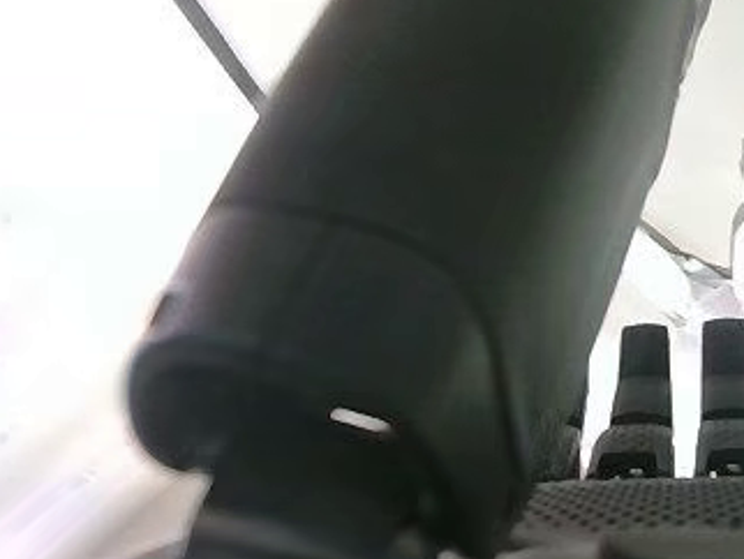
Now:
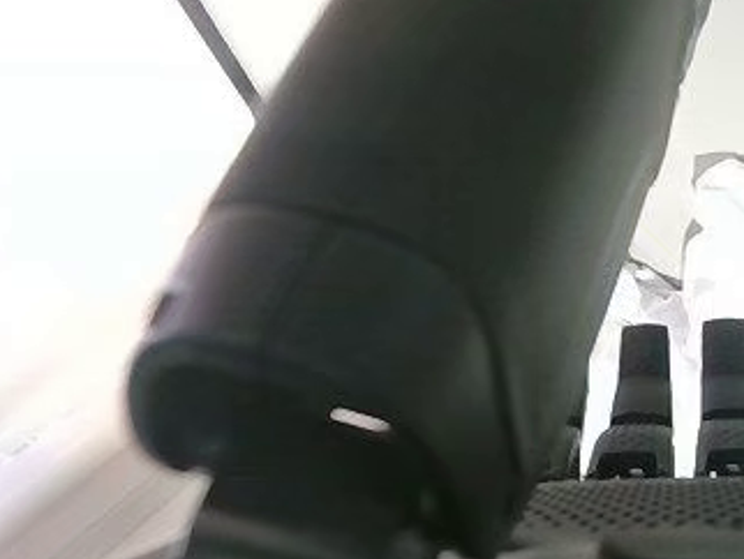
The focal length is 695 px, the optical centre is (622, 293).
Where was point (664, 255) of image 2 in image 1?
[711, 243]
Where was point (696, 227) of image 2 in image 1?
out of view
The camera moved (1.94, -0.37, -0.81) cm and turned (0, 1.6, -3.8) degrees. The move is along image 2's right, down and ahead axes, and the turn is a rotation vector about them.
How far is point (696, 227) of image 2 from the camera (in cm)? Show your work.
In image 1: out of view, so can't triangulate
Depth: about 45.2 cm
